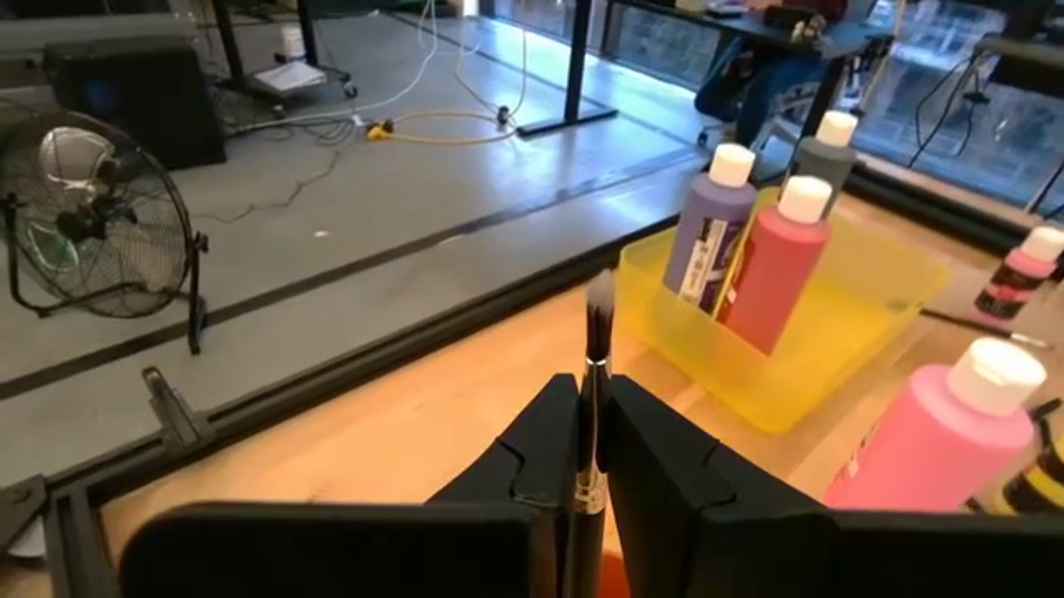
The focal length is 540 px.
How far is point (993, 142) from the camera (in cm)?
276.4
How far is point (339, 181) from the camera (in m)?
2.385
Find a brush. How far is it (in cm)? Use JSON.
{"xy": [589, 500], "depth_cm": 9.2}
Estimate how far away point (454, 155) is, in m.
2.714
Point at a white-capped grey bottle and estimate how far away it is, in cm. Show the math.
Location: (825, 156)
Endpoints: (797, 146), (849, 172)
Apparent span = √((849 - 797)² + (172 - 146)²) = 58 px
True span ≈ 5.0 cm
Distance from the camera = focal length · true span / apparent span = 540 · 5.0 / 58 = 46.6 cm
